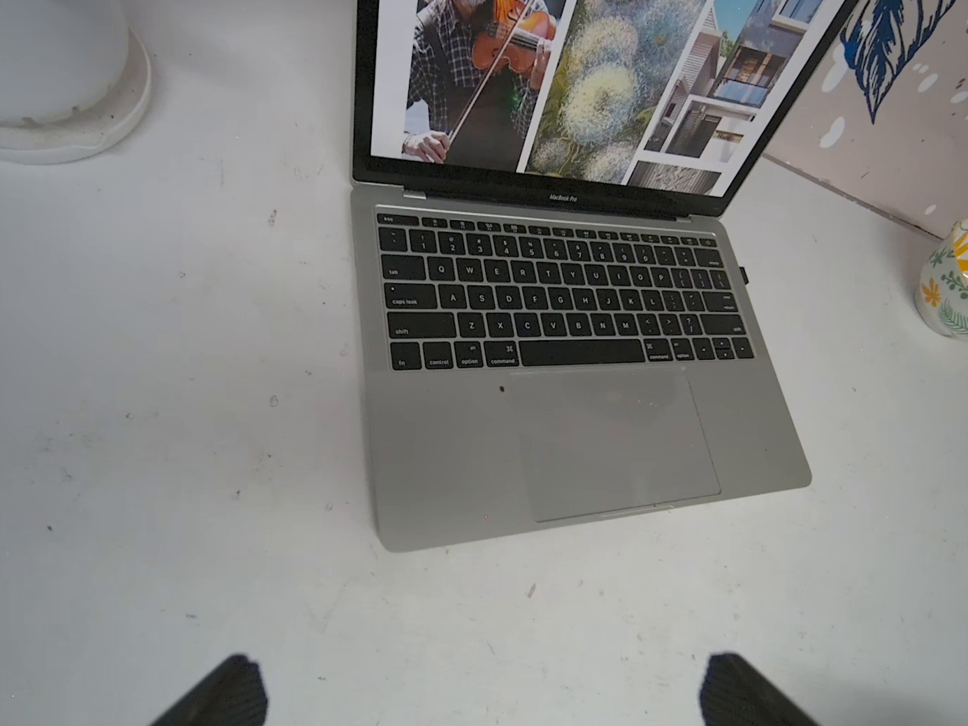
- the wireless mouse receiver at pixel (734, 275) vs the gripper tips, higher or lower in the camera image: higher
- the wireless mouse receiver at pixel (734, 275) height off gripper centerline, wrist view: up: 0.4 cm
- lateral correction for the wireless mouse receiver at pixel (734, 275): right: 20.3 cm
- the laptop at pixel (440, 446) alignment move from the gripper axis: left: 2.6 cm, then down: 5.2 cm
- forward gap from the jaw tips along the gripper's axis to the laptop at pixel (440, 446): 16.7 cm
